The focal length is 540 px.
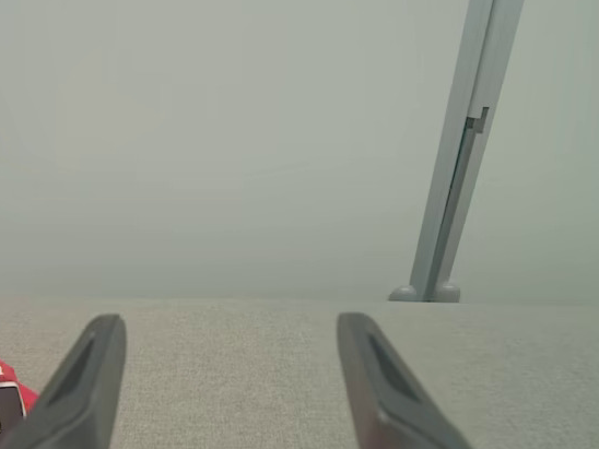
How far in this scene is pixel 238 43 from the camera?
678mm

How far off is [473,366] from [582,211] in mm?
526

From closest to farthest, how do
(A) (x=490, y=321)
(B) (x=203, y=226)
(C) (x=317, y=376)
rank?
(C) (x=317, y=376)
(A) (x=490, y=321)
(B) (x=203, y=226)

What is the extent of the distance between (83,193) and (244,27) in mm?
299

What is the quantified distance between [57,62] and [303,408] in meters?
0.54

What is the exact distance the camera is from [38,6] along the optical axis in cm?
62.7

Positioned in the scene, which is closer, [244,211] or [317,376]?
[317,376]

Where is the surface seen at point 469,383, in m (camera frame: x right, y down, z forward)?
(0.121, 0.114, 0.385)

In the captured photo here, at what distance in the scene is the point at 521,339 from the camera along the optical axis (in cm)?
46.0

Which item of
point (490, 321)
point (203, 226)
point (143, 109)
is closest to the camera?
point (490, 321)

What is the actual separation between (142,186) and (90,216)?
8.7cm

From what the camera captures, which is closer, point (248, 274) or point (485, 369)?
point (485, 369)

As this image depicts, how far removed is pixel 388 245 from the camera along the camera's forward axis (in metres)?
0.81

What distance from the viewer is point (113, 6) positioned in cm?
64.1

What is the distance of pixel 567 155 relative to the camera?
0.80 meters

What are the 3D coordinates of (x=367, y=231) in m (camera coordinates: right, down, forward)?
(0.097, 0.011, 0.794)

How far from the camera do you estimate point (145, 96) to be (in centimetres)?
68.2

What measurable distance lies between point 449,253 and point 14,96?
2.102 ft

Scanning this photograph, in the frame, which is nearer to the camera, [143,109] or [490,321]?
[490,321]

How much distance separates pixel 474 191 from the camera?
2.639 ft

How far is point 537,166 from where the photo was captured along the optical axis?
31.56 inches

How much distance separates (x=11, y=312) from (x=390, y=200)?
1.709ft

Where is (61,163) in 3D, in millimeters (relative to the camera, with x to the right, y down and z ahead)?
(-313, -82, 693)
